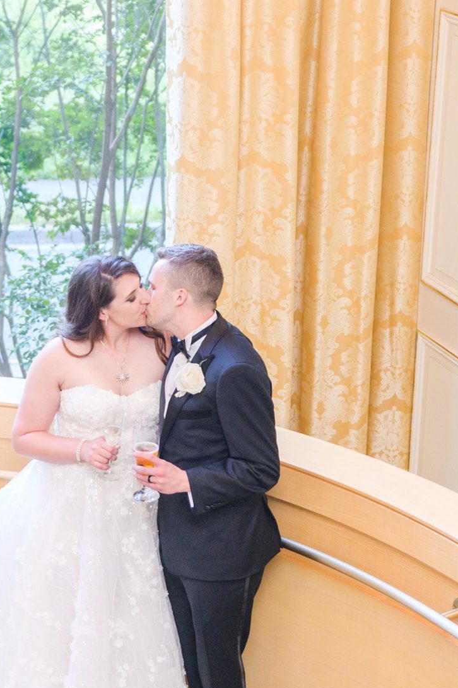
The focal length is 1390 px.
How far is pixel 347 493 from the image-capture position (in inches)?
146

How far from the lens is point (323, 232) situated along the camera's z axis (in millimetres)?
4704

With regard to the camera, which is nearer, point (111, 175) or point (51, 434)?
point (51, 434)

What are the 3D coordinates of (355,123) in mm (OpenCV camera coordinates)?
(424, -733, 4617)

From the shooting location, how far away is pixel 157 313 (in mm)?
3566

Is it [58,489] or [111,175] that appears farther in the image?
[111,175]

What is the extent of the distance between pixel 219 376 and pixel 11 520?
0.76m

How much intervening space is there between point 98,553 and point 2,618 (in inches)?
13.4

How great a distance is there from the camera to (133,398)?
3720mm

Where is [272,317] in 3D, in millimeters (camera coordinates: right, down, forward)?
(144, -91, 4717)

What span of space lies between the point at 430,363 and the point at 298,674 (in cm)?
133

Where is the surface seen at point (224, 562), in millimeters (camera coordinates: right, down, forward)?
(-14, 550, 3644)

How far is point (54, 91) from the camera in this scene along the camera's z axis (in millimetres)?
4688

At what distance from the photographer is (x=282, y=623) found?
12.9 ft

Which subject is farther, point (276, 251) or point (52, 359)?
point (276, 251)

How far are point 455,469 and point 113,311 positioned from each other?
161 centimetres

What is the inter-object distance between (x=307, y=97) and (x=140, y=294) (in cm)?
137

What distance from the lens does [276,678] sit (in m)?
4.01

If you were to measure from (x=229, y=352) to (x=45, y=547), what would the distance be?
750mm

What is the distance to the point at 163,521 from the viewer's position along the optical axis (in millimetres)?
3703

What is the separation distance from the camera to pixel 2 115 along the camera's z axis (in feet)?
15.3
